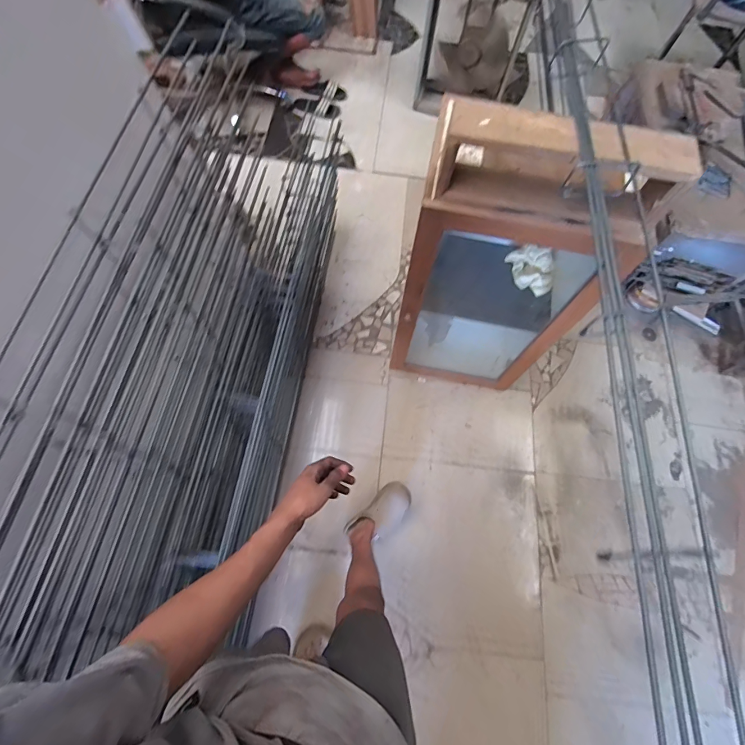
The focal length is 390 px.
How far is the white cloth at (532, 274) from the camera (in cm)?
128.2
